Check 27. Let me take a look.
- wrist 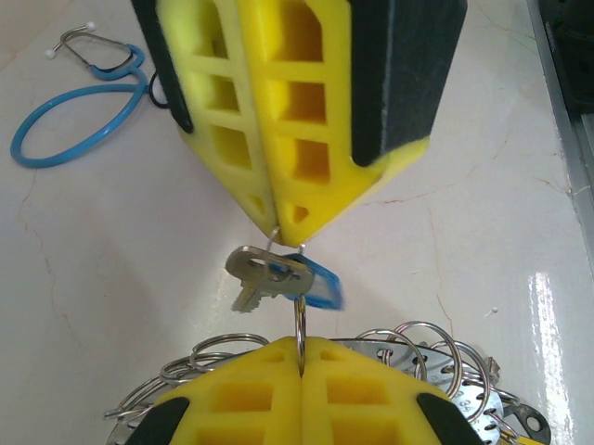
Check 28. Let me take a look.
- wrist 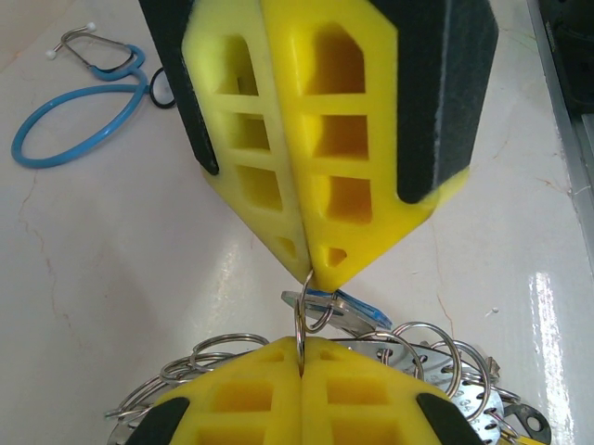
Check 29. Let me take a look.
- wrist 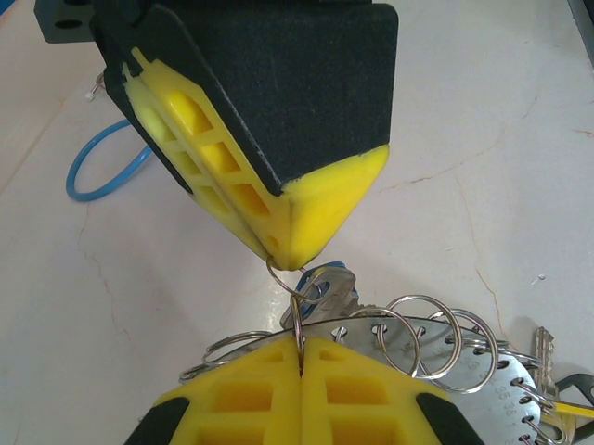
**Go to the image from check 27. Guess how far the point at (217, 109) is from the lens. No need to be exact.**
3 in

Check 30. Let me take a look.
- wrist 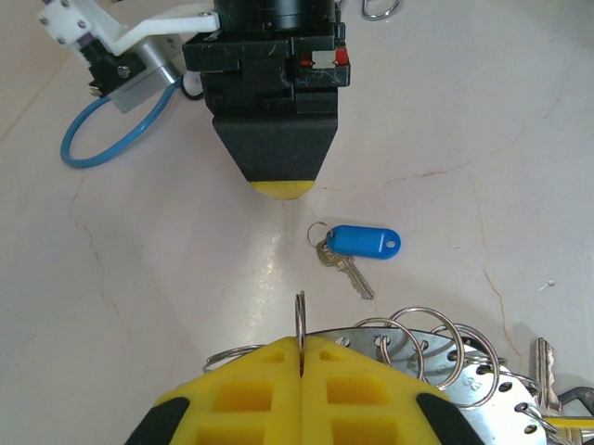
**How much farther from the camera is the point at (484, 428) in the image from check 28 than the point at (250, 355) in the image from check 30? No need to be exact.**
3 in

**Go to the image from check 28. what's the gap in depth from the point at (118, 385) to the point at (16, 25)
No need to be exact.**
14 in

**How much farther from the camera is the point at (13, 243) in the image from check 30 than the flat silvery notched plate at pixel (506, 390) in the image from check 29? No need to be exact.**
10 in

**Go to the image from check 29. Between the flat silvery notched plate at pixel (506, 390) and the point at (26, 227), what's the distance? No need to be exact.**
21 in

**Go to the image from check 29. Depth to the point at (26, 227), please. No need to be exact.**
18 in

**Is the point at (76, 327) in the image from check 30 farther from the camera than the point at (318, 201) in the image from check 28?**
yes

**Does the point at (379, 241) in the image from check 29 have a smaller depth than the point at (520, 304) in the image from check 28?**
no

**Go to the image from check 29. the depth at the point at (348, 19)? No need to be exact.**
3 in

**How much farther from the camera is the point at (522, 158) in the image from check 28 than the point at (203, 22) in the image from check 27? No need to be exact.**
8 in

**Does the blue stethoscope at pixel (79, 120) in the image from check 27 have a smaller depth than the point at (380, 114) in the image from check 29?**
no

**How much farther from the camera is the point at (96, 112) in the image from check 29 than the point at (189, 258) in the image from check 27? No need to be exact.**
11 in

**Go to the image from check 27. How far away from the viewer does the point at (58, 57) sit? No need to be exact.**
21 in

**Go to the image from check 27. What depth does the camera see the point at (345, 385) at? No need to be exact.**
3 in

